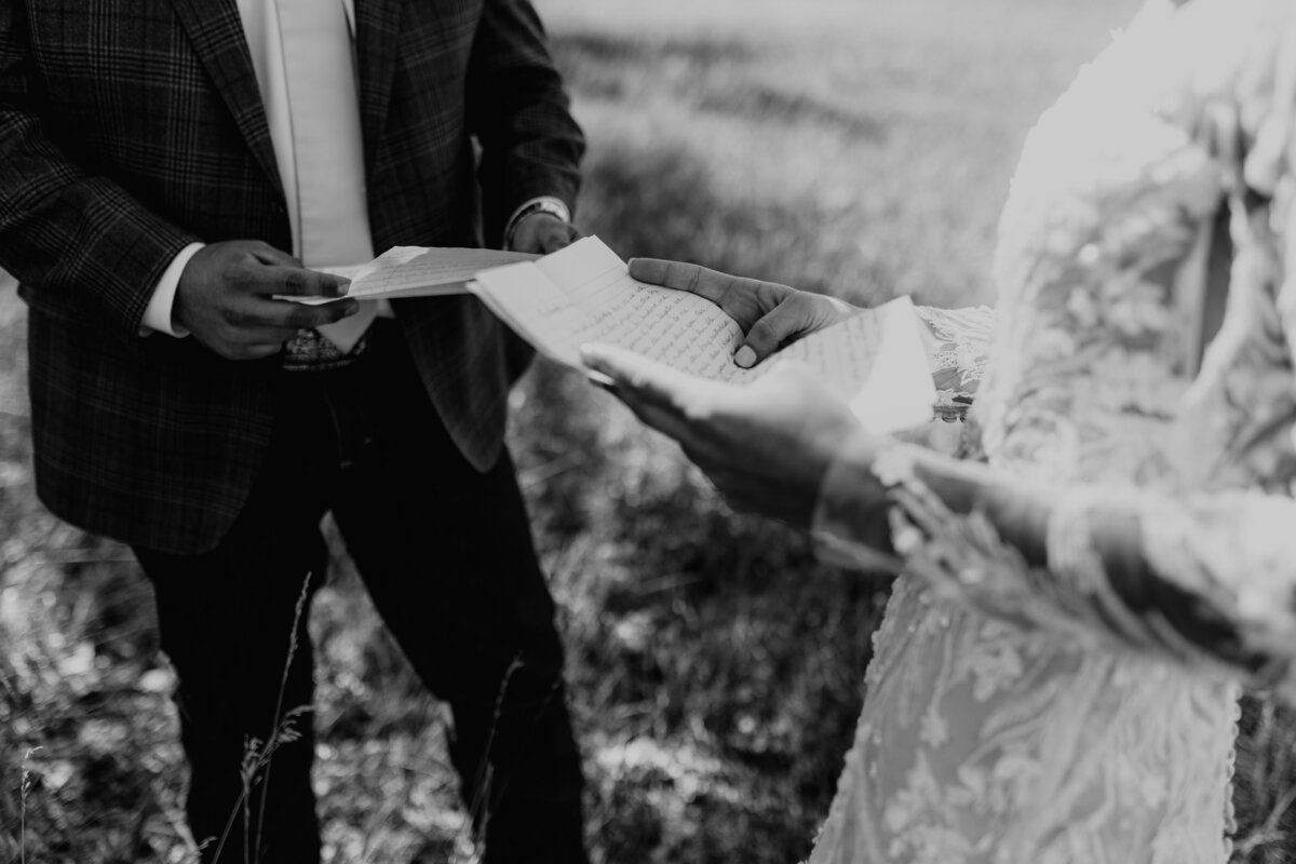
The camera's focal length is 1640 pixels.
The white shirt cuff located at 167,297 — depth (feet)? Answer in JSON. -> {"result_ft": 5.1}
